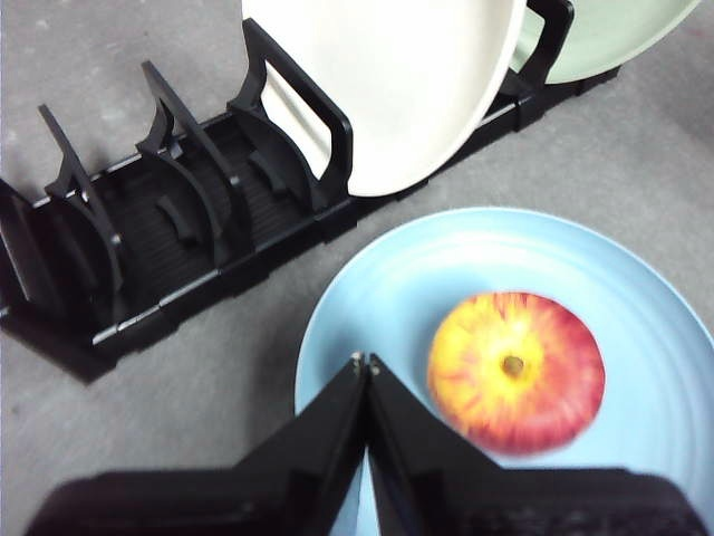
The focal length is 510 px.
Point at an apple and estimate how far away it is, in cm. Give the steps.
Location: (517, 369)
Endpoints: (427, 373), (604, 373)
Apparent size = 604 - 427 = 177 px
Actual size ~ 7.6 cm
Depth = focal length * actual size / apparent size = 510 * 7.6 / 177 = 21.9 cm
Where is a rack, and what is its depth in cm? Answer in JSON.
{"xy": [184, 250], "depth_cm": 28.9}
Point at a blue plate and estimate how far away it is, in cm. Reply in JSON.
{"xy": [387, 300], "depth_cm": 27.8}
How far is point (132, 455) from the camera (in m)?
0.25
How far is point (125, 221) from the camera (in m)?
0.30
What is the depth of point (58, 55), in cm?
40.0
